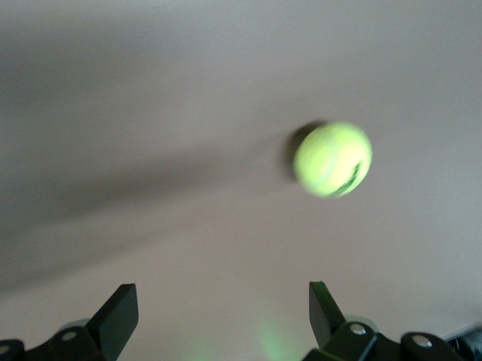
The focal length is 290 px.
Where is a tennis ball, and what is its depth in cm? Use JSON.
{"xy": [332, 161], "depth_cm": 25.7}
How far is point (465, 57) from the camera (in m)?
0.312
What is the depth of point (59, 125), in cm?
22.9
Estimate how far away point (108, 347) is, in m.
0.116
